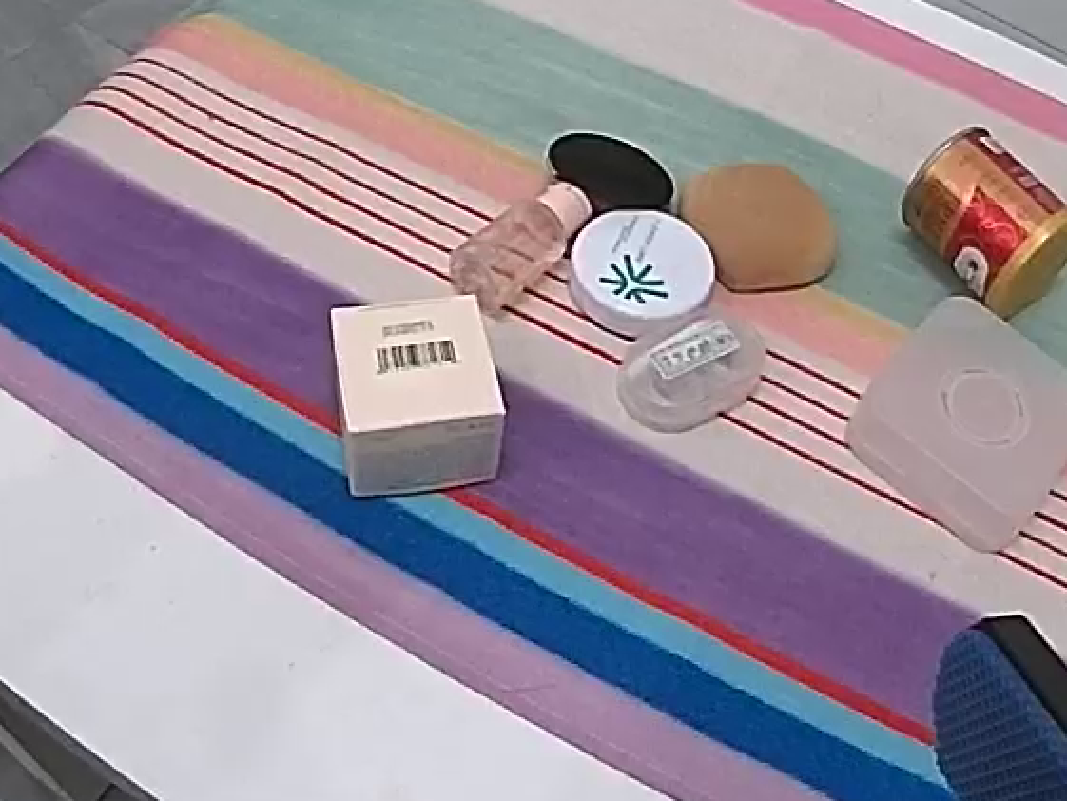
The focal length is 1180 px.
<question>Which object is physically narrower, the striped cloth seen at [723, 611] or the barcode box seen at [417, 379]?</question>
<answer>the barcode box</answer>
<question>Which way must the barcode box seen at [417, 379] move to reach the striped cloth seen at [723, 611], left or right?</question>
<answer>right</answer>
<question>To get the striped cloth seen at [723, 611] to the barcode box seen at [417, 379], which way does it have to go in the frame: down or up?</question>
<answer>up</answer>
